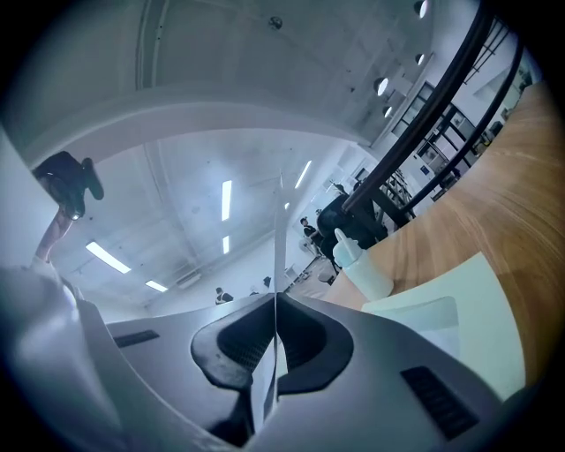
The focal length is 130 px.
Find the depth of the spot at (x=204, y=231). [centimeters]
Approximately 364.8 centimeters.
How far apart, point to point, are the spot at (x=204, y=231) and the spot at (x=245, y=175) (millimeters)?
Approximately 2034 millimeters.
